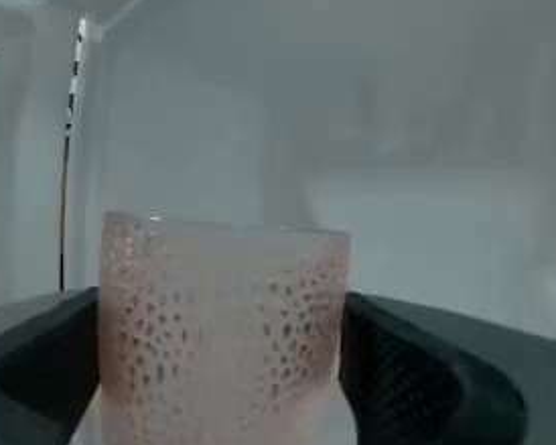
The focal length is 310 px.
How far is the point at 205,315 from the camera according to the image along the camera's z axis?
68mm

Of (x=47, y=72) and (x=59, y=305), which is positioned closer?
(x=59, y=305)

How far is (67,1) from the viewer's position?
0.137 metres

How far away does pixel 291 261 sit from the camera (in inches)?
2.84

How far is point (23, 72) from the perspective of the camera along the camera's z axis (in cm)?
14.0

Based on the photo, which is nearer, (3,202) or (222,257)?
(222,257)

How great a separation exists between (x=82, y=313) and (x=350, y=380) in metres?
0.073

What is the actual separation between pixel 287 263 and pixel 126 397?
54mm

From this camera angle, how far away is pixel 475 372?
50 millimetres

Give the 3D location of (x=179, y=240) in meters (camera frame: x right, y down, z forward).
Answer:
(-0.021, 0.004, 0.064)

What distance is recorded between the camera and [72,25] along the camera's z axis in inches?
5.96

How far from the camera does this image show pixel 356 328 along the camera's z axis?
0.083 m

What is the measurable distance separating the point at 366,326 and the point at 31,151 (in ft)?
0.661

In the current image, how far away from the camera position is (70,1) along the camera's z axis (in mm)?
138

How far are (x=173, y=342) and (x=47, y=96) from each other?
7.26 inches

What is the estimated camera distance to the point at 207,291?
0.067m

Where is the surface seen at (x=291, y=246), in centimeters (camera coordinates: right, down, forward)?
(0.3, 0.6, 7.1)

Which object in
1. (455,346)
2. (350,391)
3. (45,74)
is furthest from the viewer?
(45,74)

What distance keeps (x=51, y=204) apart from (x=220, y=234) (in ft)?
0.550

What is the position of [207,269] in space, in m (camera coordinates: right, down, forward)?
(-0.015, 0.010, 0.066)

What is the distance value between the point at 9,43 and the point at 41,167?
8.8cm

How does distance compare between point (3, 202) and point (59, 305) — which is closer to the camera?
point (59, 305)

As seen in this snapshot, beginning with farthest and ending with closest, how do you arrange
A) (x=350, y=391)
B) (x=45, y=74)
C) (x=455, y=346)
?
(x=45, y=74)
(x=350, y=391)
(x=455, y=346)
